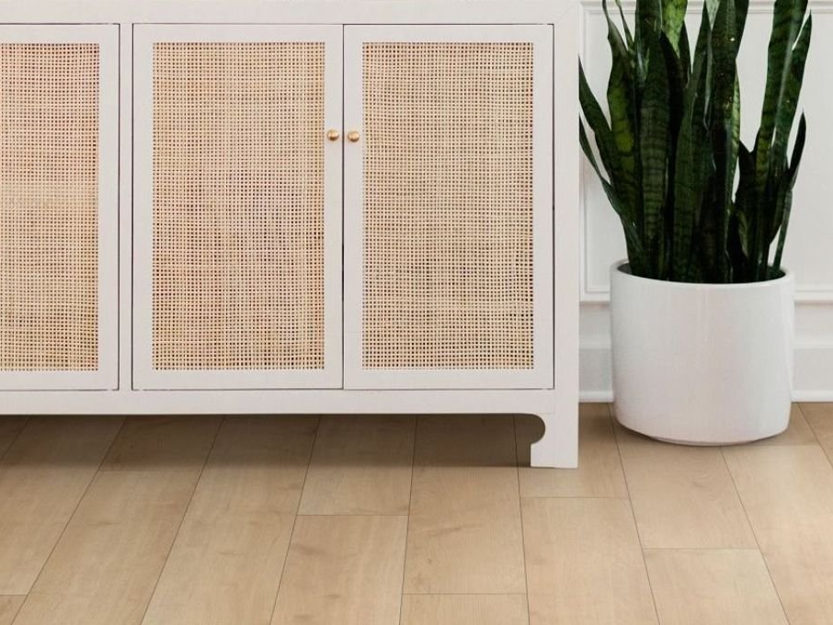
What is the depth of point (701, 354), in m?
2.744
